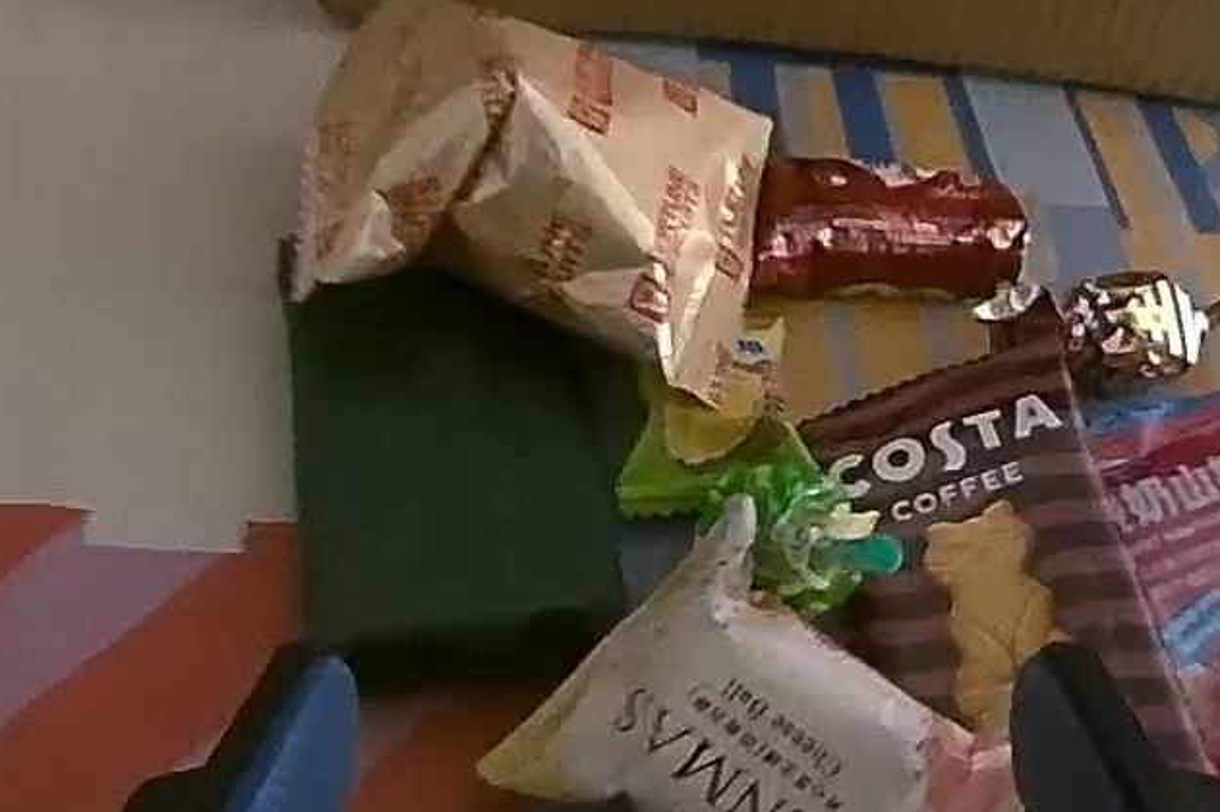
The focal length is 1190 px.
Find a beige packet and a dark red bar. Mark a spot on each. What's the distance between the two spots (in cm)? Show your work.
Beige packet: pixel (538, 182), depth ≈ 17.7 cm
Dark red bar: pixel (886, 231), depth ≈ 20.9 cm
Gap across the image ≈ 5.8 cm
Depth gap = 20.9 - 17.7 = 3.2 cm
Distance = sqrt(gap across the image^2 + depth gap^2) = sqrt(5.8^2 + 3.2^2) = 6.6 cm
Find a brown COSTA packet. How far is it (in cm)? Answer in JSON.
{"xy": [983, 530], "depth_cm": 17.3}
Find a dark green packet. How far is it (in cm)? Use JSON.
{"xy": [441, 482], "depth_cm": 17.6}
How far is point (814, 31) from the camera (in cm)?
25.4
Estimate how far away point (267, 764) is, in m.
0.090
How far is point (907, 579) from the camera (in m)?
0.174
